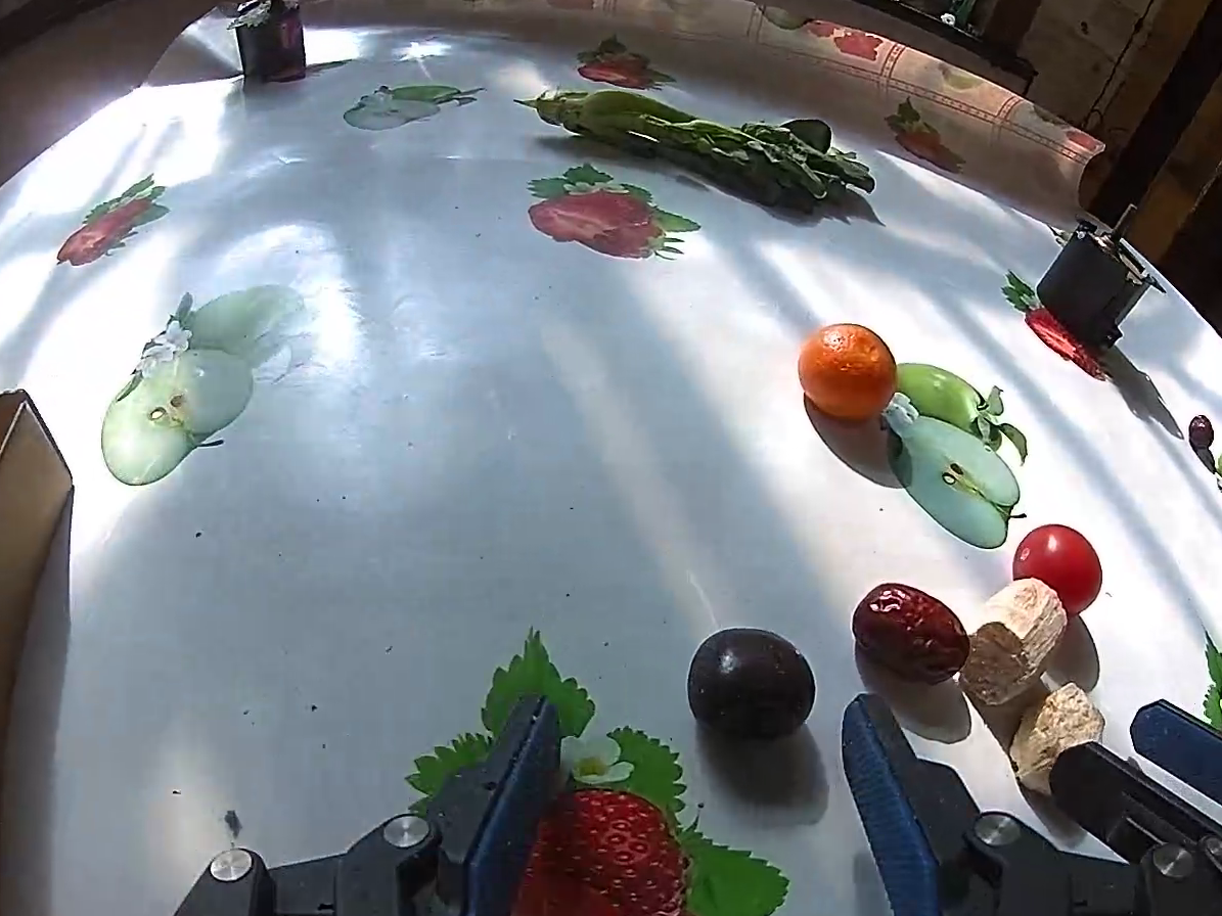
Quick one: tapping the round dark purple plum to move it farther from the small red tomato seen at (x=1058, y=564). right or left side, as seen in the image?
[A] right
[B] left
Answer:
A
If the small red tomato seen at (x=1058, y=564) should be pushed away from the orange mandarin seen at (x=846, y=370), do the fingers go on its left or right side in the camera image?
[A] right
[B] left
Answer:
B
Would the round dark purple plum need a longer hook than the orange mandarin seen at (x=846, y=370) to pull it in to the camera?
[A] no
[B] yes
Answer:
A
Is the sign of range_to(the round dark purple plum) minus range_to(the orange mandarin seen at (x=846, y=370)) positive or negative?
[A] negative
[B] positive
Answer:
A
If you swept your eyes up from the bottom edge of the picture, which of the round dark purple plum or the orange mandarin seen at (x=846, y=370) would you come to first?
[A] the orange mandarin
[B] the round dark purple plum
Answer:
B
